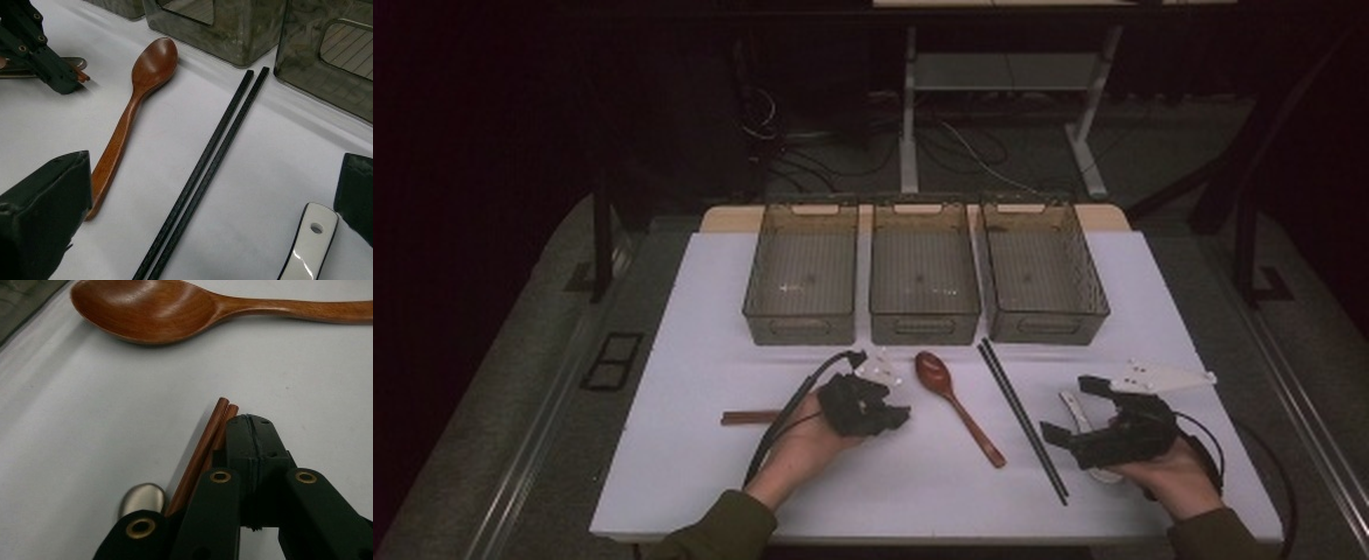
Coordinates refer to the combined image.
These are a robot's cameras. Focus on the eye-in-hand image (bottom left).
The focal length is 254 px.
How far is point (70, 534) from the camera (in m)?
0.094
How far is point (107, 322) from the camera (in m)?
0.115
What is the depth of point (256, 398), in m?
0.124
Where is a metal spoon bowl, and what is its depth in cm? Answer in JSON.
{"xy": [144, 499], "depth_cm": 9.6}
